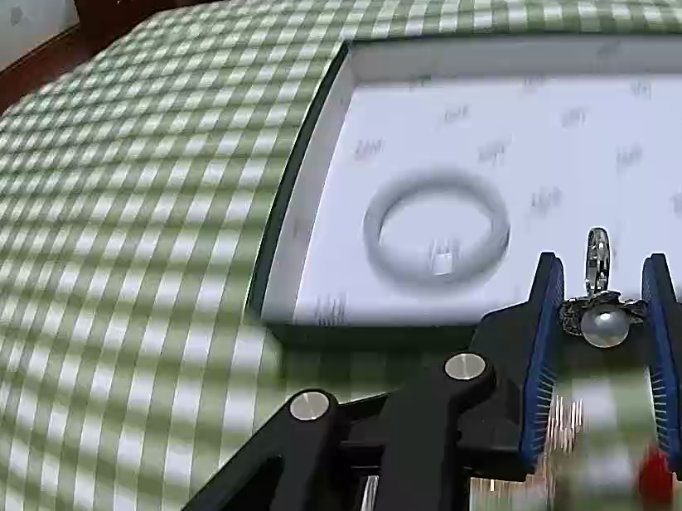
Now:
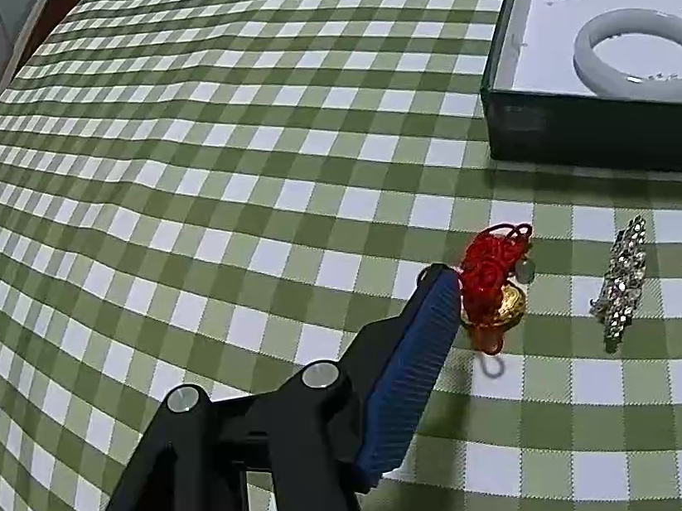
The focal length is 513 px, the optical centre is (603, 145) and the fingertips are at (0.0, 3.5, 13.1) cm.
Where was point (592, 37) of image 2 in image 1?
[382, 206]
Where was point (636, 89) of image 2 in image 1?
[416, 270]
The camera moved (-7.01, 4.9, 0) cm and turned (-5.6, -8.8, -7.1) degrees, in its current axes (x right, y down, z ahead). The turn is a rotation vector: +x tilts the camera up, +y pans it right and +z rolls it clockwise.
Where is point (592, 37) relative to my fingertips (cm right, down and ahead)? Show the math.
Match in image 1: (382, 206)
Lens distortion: too large to triangulate
Depth ≈ 24.7 cm
Right of the camera = (x − centre x) × depth ÷ focal length = (592 − 603) × 24.7 ÷ 513 = -0.5 cm
Down from the camera = (y − centre y) × depth ÷ focal length = (37 − 145) × 24.7 ÷ 513 = -5.2 cm
Offset = (right, down, depth) − fingertips = (-0.5, -5.2, 24.7) − (0.0, 3.5, 13.1) = (-0.5, -8.7, 11.6) cm
Between the fingers? no
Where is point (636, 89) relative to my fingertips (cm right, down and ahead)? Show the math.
Match in image 1: (416, 270)
Lens distortion: too large to triangulate
Depth ≈ 22.1 cm
Right of the camera = (x − centre x) × depth ÷ focal length = (636 − 603) × 22.1 ÷ 513 = 1.4 cm
Down from the camera = (y − centre y) × depth ÷ focal length = (89 − 145) × 22.1 ÷ 513 = -2.4 cm
Offset = (right, down, depth) − fingertips = (1.4, -2.4, 22.1) − (0.0, 3.5, 13.1) = (1.4, -5.9, 9.0) cm
Between the fingers? no
